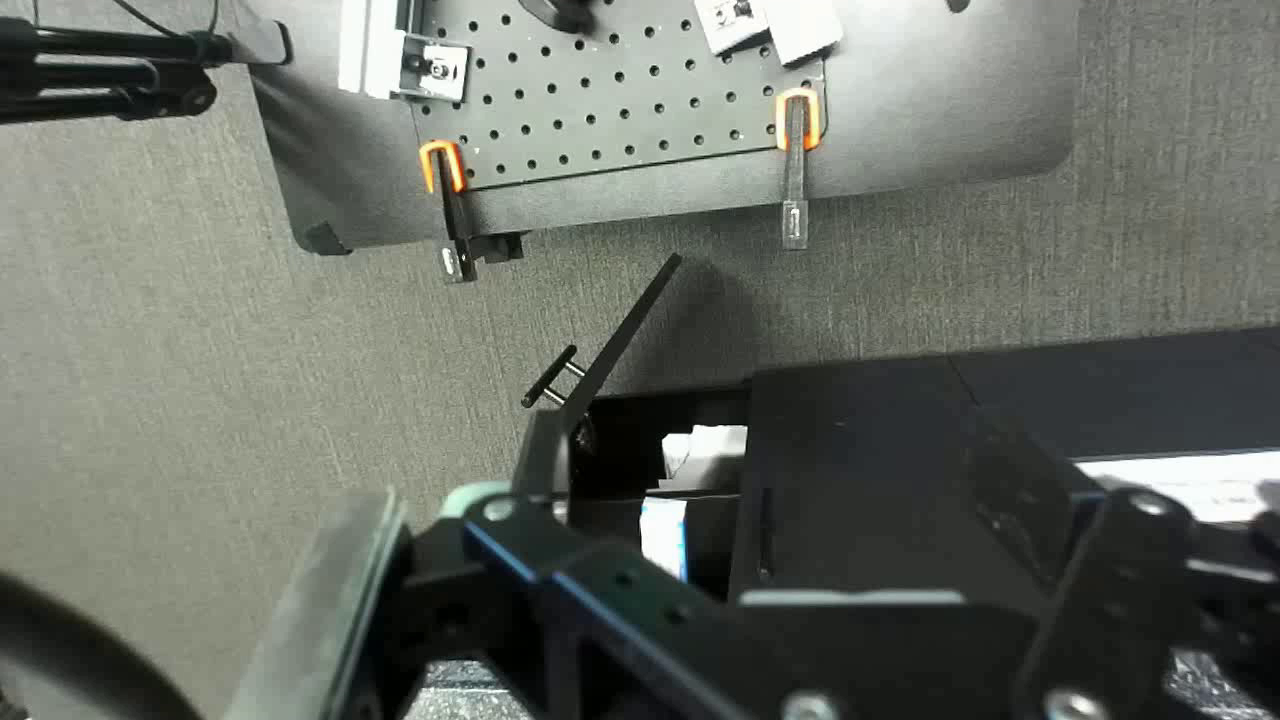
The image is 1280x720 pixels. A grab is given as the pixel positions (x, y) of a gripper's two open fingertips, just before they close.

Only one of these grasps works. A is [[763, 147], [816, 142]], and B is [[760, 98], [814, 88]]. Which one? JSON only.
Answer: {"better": "A", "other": "slips"}

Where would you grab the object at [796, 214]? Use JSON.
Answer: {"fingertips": [[770, 167], [819, 169]]}

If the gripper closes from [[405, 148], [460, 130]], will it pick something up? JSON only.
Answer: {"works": false, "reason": "slips"}

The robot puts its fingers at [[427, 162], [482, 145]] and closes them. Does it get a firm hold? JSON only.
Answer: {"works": false, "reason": "finger_hits_object"}

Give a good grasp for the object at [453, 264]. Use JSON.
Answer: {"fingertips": [[431, 218], [485, 204]]}

